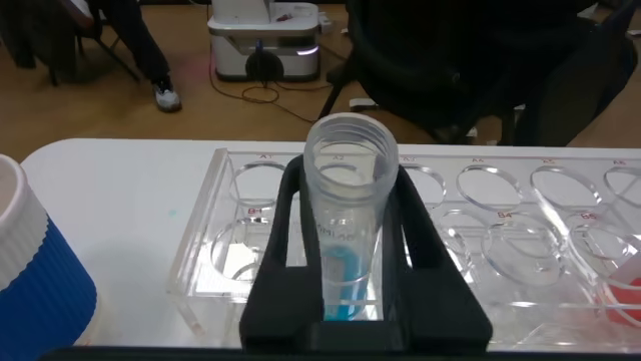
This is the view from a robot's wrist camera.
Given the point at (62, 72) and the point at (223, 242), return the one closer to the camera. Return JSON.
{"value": "point at (223, 242)"}
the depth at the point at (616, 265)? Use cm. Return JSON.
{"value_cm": 19.5}
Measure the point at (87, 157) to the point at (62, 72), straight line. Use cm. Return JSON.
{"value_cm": 195.8}
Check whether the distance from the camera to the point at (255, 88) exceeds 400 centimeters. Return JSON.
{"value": false}
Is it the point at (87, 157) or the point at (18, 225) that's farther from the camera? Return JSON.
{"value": "point at (87, 157)"}
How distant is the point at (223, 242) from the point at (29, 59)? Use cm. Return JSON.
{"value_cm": 212.9}
